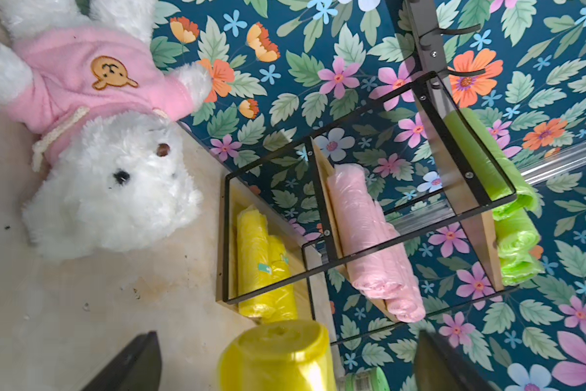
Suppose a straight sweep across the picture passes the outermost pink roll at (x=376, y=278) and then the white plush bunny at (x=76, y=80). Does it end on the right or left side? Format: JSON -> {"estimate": "left"}
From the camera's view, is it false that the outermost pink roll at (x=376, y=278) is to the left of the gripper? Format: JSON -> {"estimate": "yes"}
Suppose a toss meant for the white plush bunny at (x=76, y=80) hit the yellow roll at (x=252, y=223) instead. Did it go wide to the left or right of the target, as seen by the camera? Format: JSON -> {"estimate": "right"}
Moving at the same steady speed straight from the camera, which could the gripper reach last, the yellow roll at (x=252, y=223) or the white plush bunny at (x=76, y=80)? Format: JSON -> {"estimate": "the yellow roll"}
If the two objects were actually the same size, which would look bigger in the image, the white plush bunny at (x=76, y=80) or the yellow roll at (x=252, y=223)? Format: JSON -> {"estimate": "the white plush bunny"}
